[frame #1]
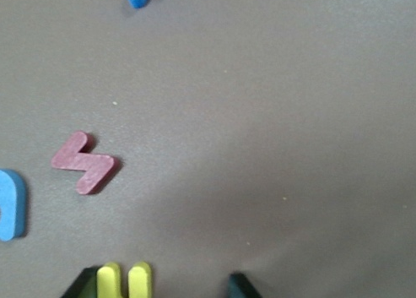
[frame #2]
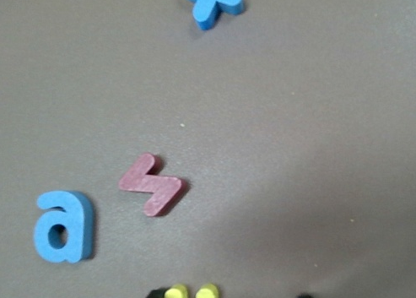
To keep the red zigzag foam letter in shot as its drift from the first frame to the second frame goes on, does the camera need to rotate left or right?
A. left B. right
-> B
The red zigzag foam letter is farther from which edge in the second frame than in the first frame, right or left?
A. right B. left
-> B
